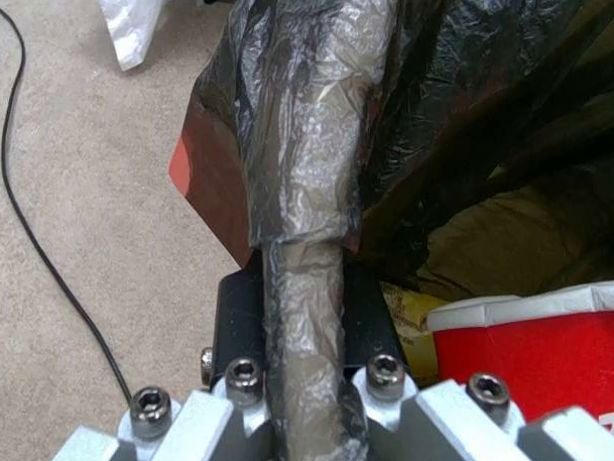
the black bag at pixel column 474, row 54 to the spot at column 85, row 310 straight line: 55.8 cm
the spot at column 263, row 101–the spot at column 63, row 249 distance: 60.2 cm
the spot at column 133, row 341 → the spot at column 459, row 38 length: 50.8 cm
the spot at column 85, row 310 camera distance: 59.3 cm
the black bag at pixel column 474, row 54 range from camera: 16.1 cm
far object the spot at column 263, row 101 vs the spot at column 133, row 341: the spot at column 133, row 341
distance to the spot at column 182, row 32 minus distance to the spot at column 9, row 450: 39.7 cm
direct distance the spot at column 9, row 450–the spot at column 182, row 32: 61.4 cm
